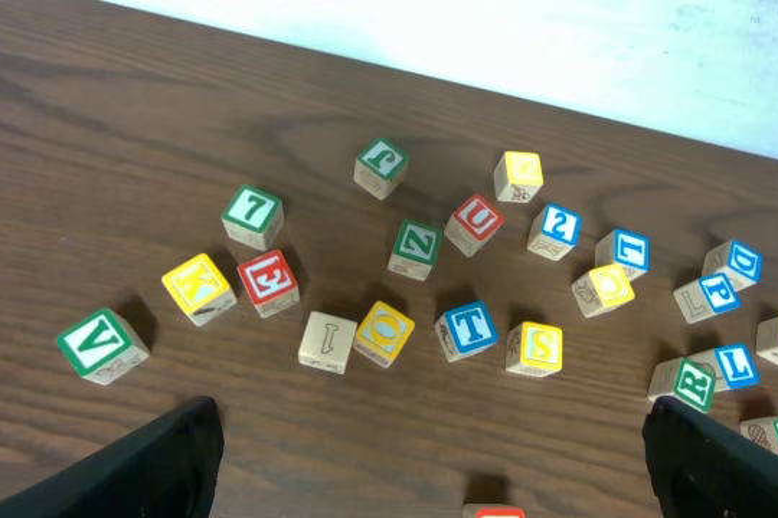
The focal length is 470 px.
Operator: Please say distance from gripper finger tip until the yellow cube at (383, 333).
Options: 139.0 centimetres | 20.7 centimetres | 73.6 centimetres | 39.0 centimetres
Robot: 20.7 centimetres
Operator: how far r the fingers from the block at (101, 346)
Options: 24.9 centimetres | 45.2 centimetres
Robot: 24.9 centimetres
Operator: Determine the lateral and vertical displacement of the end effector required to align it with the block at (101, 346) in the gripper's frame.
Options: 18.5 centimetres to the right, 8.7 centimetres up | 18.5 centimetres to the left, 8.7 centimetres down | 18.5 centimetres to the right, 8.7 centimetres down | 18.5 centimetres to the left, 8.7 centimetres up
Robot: 18.5 centimetres to the left, 8.7 centimetres down
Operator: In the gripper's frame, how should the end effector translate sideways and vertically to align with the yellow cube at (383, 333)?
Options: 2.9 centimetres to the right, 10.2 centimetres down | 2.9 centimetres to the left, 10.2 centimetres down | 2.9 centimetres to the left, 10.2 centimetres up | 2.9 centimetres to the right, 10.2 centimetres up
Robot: 2.9 centimetres to the left, 10.2 centimetres down
